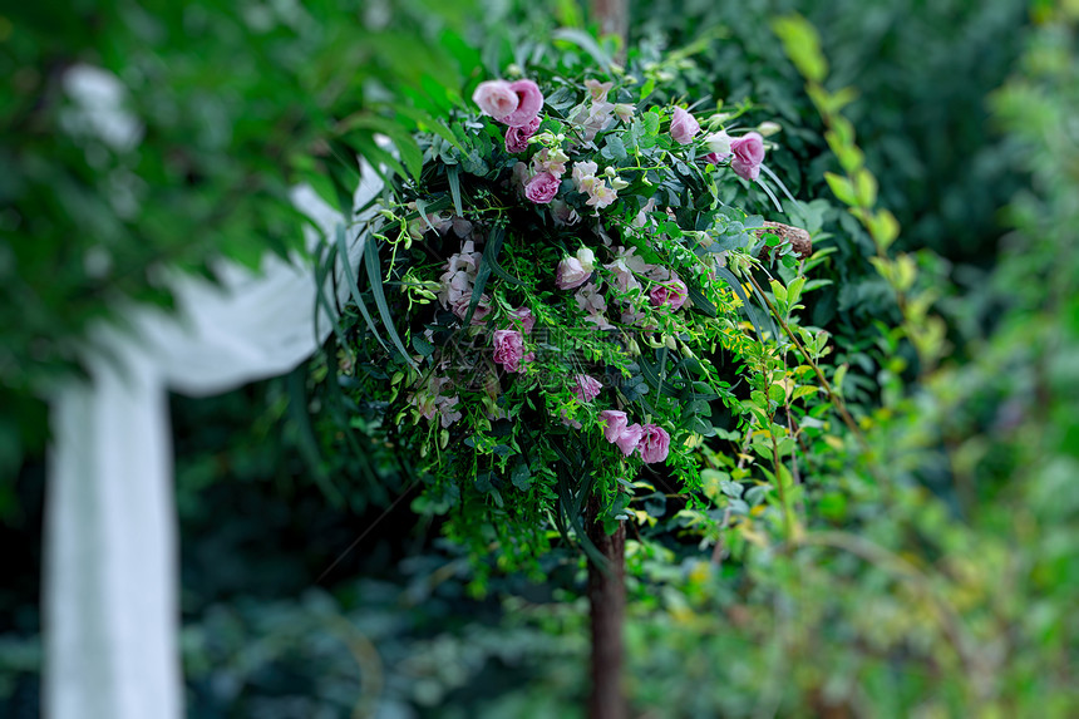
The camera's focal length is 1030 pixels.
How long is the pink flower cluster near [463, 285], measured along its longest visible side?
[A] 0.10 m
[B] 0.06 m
[A]
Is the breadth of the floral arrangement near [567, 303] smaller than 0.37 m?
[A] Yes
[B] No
[B]
